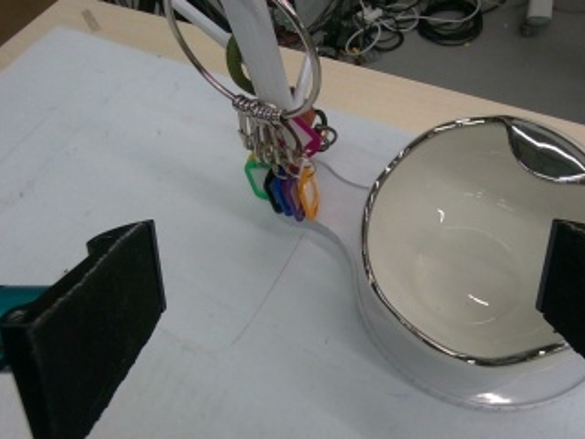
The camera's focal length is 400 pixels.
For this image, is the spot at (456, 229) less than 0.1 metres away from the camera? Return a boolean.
false
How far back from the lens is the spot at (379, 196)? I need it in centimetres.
22.0 centimetres
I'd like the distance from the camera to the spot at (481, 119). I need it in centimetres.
20.4 centimetres
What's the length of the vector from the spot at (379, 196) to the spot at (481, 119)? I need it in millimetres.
66 millimetres
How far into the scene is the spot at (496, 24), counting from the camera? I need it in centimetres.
130.5 centimetres
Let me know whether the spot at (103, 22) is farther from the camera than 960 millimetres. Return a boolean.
false
